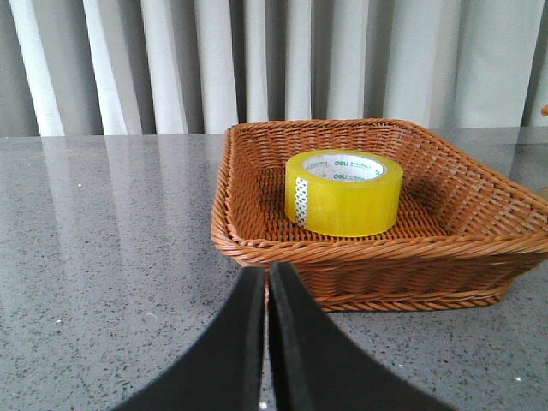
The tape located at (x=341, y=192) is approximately 4.1 in in width.
